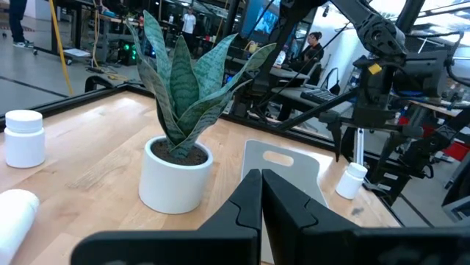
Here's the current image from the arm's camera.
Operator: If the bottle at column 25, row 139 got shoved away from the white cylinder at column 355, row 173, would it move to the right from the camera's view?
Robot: no
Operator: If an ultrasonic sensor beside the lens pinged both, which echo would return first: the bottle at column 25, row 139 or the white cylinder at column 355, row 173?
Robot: the bottle
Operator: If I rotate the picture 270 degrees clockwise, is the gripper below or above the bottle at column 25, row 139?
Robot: above
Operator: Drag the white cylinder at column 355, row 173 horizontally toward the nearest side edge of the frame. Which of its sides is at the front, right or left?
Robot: right
